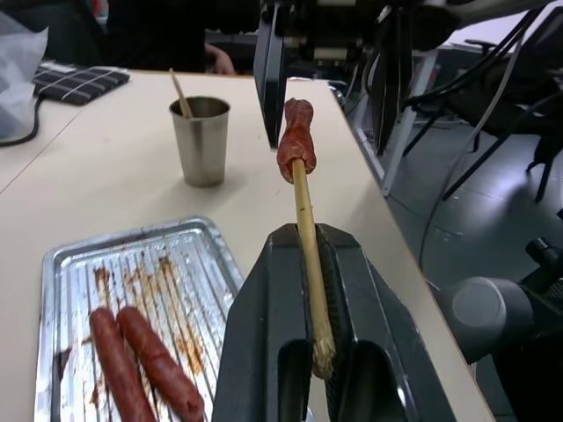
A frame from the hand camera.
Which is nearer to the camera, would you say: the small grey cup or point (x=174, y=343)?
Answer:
point (x=174, y=343)
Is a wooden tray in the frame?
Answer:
no
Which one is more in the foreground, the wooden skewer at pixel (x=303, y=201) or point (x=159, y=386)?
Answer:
the wooden skewer at pixel (x=303, y=201)
